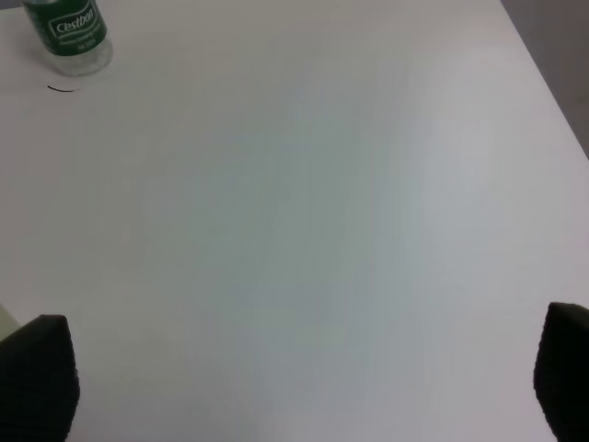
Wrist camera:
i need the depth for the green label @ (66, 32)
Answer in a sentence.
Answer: The z-distance from the camera to the green label @ (66, 32) is 45.5 cm.
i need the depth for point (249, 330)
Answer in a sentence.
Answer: The z-distance from the camera to point (249, 330) is 35.1 cm.
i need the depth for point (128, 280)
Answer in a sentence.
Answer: The z-distance from the camera to point (128, 280) is 36.8 cm.
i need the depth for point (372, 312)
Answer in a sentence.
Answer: The z-distance from the camera to point (372, 312) is 36.2 cm.
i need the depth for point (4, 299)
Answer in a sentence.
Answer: The z-distance from the camera to point (4, 299) is 35.5 cm.
